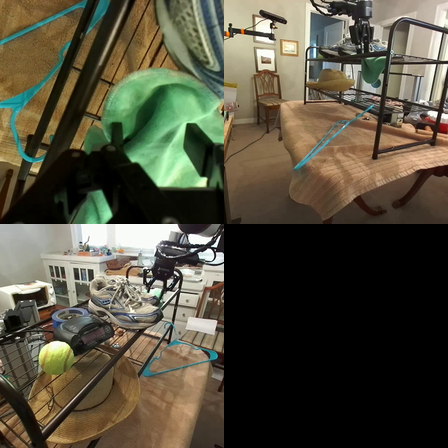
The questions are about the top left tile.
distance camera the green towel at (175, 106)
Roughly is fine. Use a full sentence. The green towel at (175, 106) has a depth from the camera of 6 in.
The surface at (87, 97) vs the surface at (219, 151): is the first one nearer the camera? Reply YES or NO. NO.
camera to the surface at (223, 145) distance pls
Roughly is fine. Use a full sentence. The surface at (223, 145) appears at a camera distance of 5 in.
